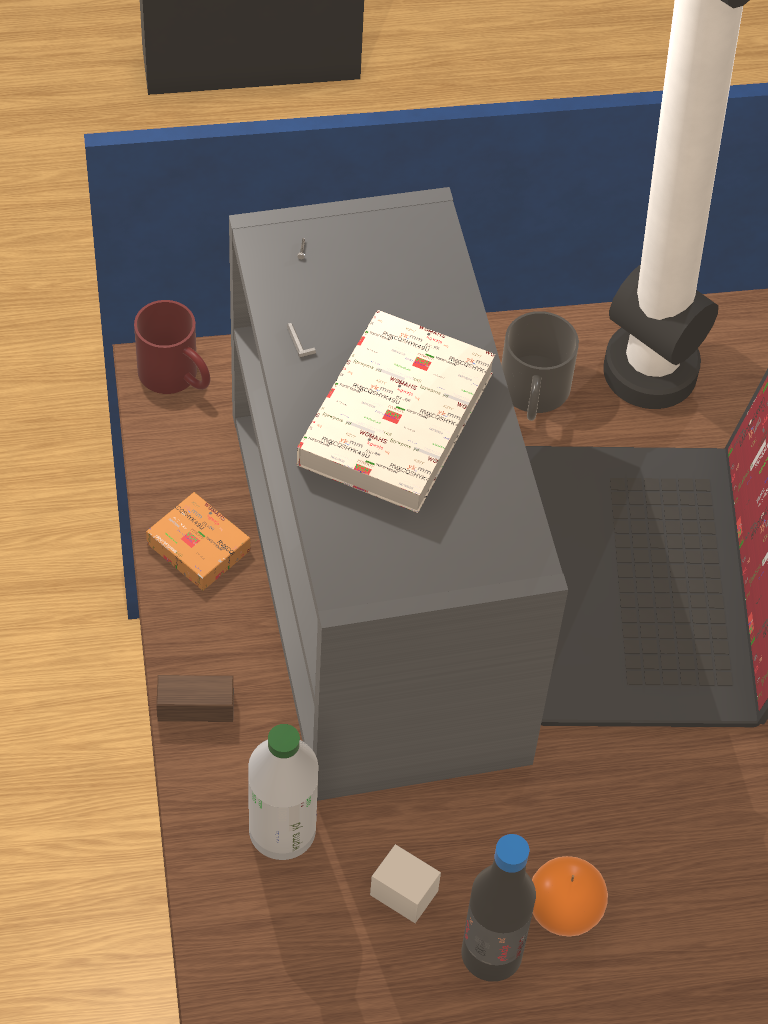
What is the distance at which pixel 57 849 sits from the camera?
3324mm

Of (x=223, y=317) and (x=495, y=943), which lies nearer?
(x=495, y=943)

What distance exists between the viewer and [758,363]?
272.9cm

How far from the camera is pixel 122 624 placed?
11.594 feet

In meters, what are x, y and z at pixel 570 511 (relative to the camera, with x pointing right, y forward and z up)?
(0.205, 2.587, 0.001)

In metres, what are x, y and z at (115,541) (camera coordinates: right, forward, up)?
(-0.412, 3.616, -0.045)

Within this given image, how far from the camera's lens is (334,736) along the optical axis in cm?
228.3

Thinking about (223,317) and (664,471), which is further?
(223,317)

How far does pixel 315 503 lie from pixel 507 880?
0.387 meters

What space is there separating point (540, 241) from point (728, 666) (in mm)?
695

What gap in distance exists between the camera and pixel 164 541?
2526 millimetres

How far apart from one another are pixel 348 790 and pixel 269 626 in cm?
21.6

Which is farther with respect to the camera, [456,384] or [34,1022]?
[34,1022]

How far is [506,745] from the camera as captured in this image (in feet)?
7.793

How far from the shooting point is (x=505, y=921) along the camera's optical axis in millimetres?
2174

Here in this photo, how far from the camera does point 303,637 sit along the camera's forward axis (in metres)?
2.289

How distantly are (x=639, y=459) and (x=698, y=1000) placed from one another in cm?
63.4
